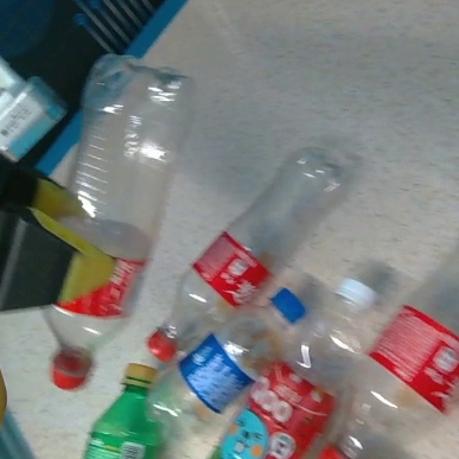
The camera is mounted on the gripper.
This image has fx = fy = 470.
Would you say the red cap at (333, 458) is less than 0.2 meters from the gripper's fingertips? -> No
